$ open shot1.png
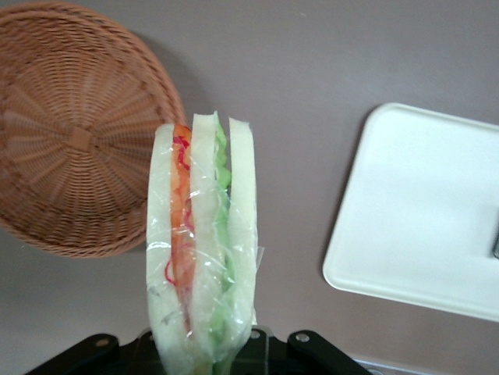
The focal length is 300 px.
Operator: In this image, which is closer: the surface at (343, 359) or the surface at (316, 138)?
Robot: The surface at (343, 359).
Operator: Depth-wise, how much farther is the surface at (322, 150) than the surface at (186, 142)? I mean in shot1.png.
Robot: ~10.4 inches.
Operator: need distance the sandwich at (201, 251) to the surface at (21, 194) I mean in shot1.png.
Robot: ~16.2 inches.
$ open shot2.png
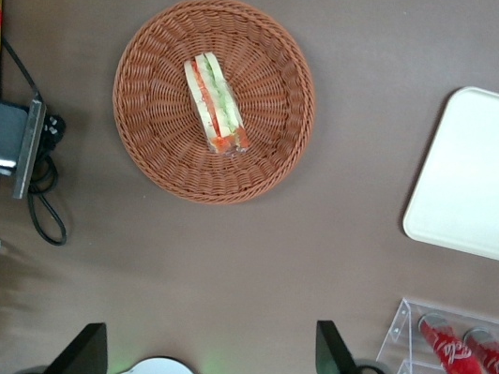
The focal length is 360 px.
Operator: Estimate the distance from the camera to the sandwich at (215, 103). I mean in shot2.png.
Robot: ~19.1 inches.
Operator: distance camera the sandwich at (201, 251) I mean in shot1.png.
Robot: ~4.3 inches.
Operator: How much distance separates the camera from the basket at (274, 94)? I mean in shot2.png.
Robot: ~22.0 inches.
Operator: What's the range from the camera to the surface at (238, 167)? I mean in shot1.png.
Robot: ~5.2 inches.
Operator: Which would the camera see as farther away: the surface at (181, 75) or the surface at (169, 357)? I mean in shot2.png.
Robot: The surface at (169, 357).
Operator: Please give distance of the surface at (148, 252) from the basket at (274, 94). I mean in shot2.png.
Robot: ~14.1 inches.
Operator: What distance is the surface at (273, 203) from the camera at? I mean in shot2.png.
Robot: ~24.6 inches.
